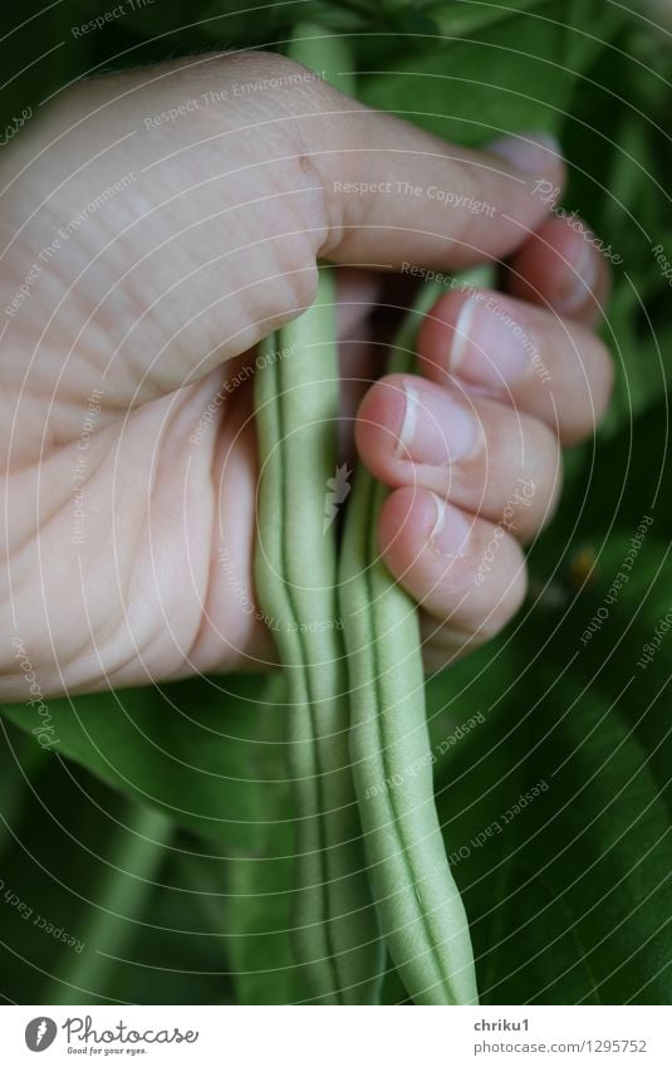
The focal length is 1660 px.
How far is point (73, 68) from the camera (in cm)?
28.4
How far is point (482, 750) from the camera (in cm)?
34.2
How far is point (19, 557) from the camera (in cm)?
29.7
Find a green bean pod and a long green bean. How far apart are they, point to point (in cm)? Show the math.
Green bean pod: at (315, 651), depth ≈ 29.7 cm
Long green bean: at (401, 749), depth ≈ 28.8 cm
Offset in the image plane ≈ 2.2 cm
Depth offset = 29.7 − 28.8 = 0.9 cm
Total distance = √(offset in the image plane² + depth offset²) = √(2.2² + 0.9²) = 2.4 cm
